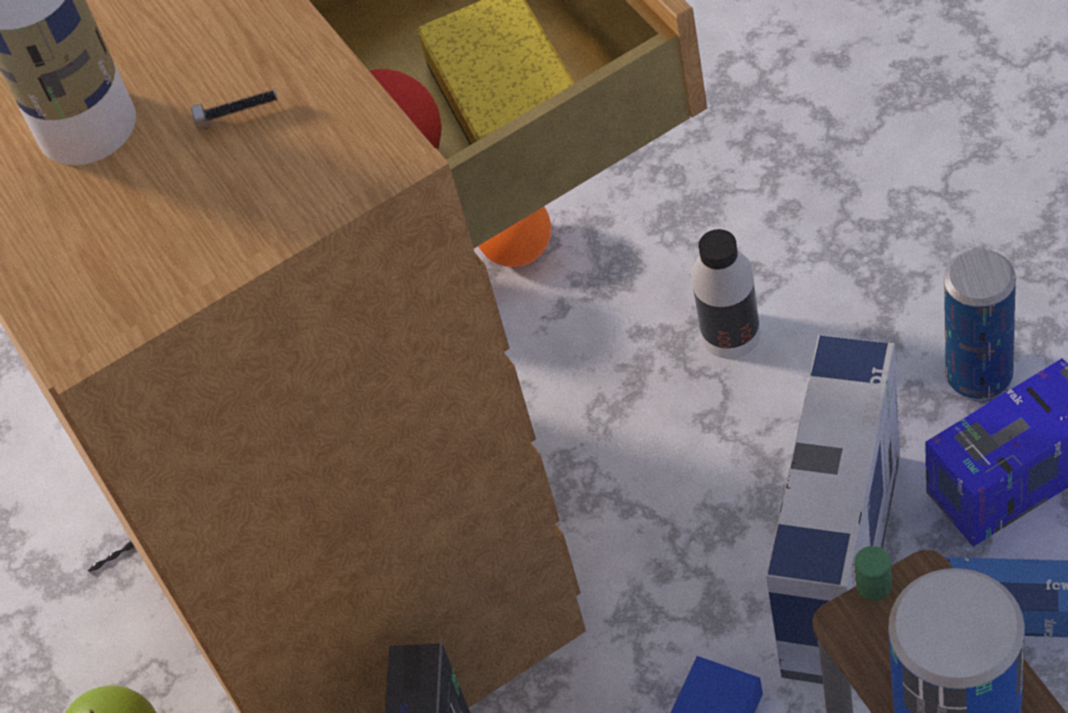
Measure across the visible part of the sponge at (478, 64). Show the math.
Real size ≈ 7.4 cm
Edges: (439, 88), (541, 28)
Size in pixels = √((541 − 439)² + (88 − 28)²) = 118 px
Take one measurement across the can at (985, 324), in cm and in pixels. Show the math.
Real size ≈ 5.1 cm
Edges: (944, 324), (1014, 324)
Size in pixels = 1014 − 944 = 70 px
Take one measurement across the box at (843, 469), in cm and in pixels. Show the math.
Real size ≈ 25.5 cm
Edges: (798, 680), (872, 341)
Size in pixels = √((872 − 798)² + (680 − 341)²) = 347 px
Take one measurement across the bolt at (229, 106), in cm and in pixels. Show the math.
Real size ≈ 5.0 cm
Edges: (193, 119), (276, 91)
Size in pixels = √((276 − 193)² + (119 − 91)²) = 88 px
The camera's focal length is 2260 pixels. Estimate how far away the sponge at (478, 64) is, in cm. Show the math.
Depth = focal length × real size ÷ size in pixels = 2260 × 7.4 ÷ 118 = 141.7 cm
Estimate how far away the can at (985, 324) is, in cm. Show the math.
Depth = focal length × real size ÷ size in pixels = 2260 × 5.1 ÷ 70 = 164.7 cm
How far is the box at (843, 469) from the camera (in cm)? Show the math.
Depth = focal length × real size ÷ size in pixels = 2260 × 25.5 ÷ 347 = 166.1 cm
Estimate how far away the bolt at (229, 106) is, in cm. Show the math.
Depth = focal length × real size ÷ size in pixels = 2260 × 5.0 ÷ 88 = 128.4 cm
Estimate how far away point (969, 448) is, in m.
1.671
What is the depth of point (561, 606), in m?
1.673
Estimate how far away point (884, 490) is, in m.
1.681
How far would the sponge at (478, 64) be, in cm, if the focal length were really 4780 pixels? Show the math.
Depth = focal length × real size ÷ size in pixels = 4780 × 7.4 ÷ 118 = 299.8 cm
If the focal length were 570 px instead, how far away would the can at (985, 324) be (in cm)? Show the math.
Depth = focal length × real size ÷ size in pixels = 570 × 5.1 ÷ 70 = 41.5 cm
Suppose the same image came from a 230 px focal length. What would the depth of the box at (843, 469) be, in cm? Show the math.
Depth = focal length × real size ÷ size in pixels = 230 × 25.5 ÷ 347 = 16.9 cm
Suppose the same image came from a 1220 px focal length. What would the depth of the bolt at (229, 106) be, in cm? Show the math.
Depth = focal length × real size ÷ size in pixels = 1220 × 5.0 ÷ 88 = 69.3 cm
